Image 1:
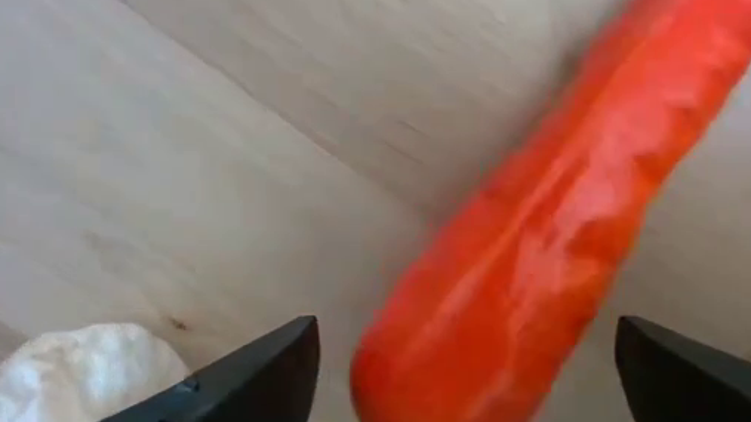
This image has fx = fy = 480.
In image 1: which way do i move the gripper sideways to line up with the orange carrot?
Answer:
Right.
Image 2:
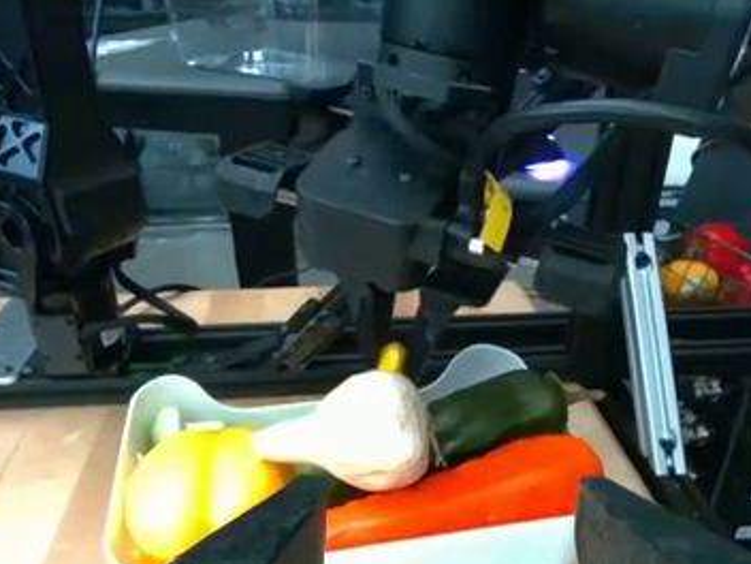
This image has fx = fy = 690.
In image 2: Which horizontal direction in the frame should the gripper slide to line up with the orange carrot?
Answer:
Right.
